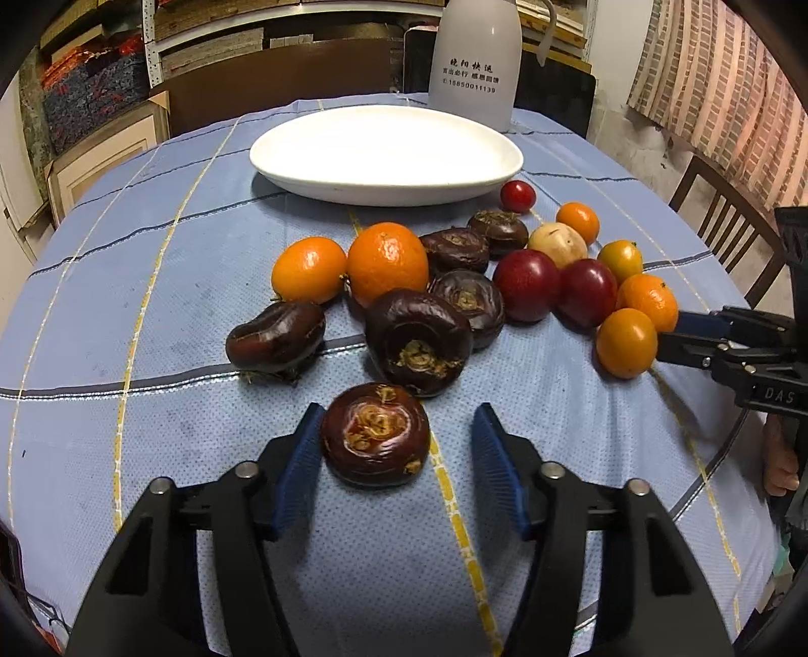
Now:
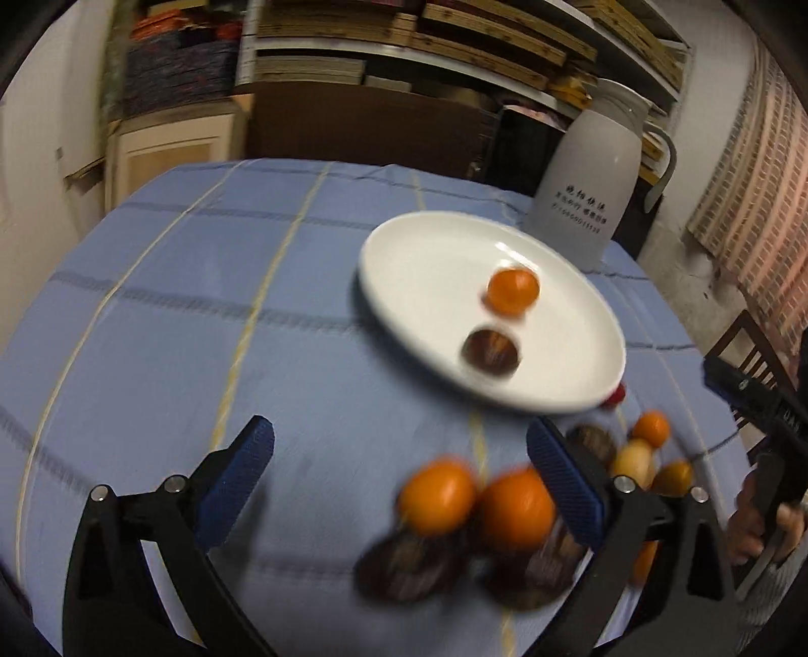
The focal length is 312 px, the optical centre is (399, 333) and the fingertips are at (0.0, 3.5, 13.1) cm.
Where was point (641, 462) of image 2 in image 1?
[558, 234]
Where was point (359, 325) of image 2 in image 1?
[264, 198]
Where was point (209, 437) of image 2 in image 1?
[143, 300]
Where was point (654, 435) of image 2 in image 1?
[579, 221]
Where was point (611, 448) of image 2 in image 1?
[520, 227]
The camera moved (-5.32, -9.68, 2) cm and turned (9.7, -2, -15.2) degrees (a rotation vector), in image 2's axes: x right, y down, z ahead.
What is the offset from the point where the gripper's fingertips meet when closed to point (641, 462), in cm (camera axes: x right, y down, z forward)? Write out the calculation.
Same point in image 1: (558, 234)
Lens distortion: too large to triangulate
Depth ≈ 15.5 cm
Right of the camera ≈ 17.1 cm
Down from the camera ≈ 9.1 cm
Offset = (right, down, depth) - fingertips = (17.1, 9.1, 15.5) - (0.0, 3.5, 13.1) = (17.1, 5.6, 2.4) cm
Between the fingers? no
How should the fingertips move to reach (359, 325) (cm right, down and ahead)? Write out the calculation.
Same point in image 1: (264, 198)
Lens distortion: too large to triangulate
Depth ≈ 23.4 cm
Right of the camera = (x - centre x) * depth / focal length = (359 - 399) * 23.4 / 312 = -3.0 cm
Down from the camera = (y - centre y) * depth / focal length = (325 - 333) * 23.4 / 312 = -0.6 cm
Offset = (right, down, depth) - fingertips = (-3.0, -0.6, 23.4) - (0.0, 3.5, 13.1) = (-3.0, -4.1, 10.3) cm
Between the fingers? no
